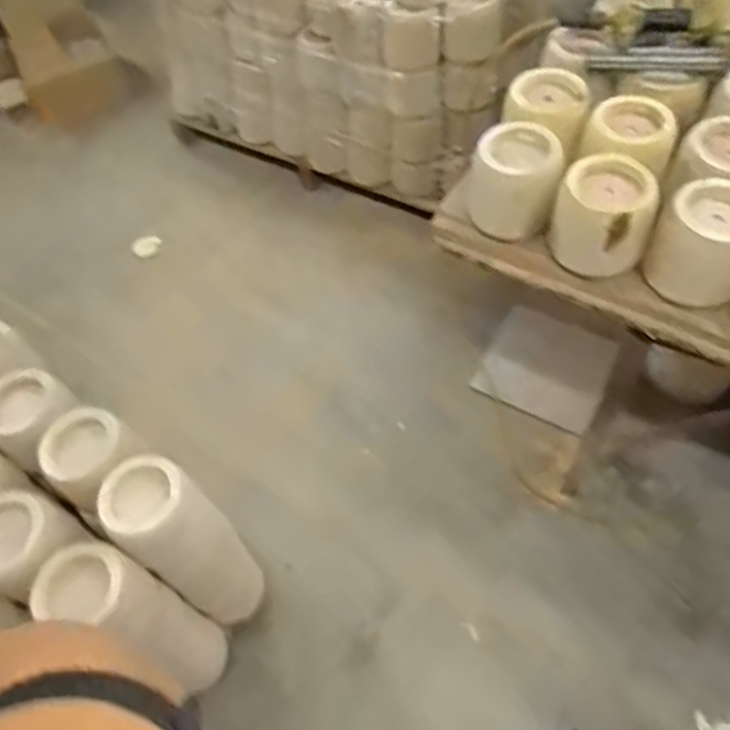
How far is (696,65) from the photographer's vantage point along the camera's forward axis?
3.203 feet

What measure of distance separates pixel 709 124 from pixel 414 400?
34.84 inches

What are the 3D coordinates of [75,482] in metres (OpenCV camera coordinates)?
(-0.412, 0.168, 0.946)

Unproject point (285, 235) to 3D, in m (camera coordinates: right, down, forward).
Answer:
(-0.222, -0.363, 1.864)

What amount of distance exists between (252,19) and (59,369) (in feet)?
3.45

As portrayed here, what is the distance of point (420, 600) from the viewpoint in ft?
4.51

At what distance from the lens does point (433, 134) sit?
162.6 cm

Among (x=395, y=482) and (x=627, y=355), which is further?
(x=395, y=482)

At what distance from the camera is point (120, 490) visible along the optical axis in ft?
3.06

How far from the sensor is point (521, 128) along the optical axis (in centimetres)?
95.2

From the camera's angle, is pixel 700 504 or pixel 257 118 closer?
pixel 700 504

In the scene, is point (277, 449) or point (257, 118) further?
point (257, 118)

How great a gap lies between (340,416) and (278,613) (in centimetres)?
48.9

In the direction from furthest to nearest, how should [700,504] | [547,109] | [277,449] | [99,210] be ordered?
[99,210] > [277,449] > [700,504] > [547,109]

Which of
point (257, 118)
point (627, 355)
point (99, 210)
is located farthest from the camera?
point (99, 210)

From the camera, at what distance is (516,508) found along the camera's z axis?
4.701 ft

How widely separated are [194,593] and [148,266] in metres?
1.11

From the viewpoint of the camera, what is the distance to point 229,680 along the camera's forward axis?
1311mm

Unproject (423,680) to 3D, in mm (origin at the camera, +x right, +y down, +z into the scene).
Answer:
(113, 607, 1283)

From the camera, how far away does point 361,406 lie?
1.65m

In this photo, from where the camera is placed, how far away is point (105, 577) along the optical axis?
0.87m

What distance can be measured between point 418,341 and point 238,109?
848mm

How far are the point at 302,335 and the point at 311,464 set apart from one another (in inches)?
14.09
